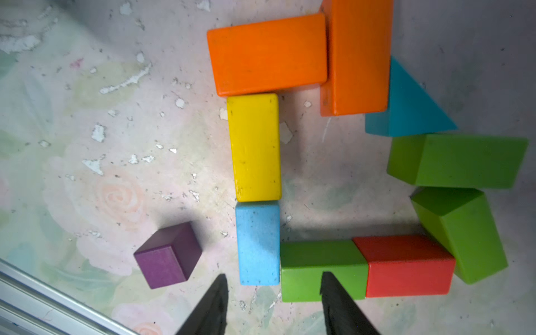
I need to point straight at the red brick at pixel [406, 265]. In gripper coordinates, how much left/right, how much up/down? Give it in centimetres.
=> Right 9.4 centimetres, then down 2.4 centimetres.
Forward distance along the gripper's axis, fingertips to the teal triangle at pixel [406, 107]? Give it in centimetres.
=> 4.4 centimetres.
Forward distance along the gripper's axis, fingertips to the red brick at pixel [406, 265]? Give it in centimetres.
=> 2.7 centimetres.
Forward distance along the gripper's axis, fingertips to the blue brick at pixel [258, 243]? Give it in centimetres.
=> 2.9 centimetres.
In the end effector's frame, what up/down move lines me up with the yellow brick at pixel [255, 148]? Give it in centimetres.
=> Up 5.0 centimetres.
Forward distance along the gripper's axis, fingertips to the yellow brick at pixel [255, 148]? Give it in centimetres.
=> 4.0 centimetres.
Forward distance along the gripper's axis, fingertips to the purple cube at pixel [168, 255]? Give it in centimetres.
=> 2.6 centimetres.
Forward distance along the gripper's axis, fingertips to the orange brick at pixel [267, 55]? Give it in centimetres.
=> 4.8 centimetres.
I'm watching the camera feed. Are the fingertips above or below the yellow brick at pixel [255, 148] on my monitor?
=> Below.
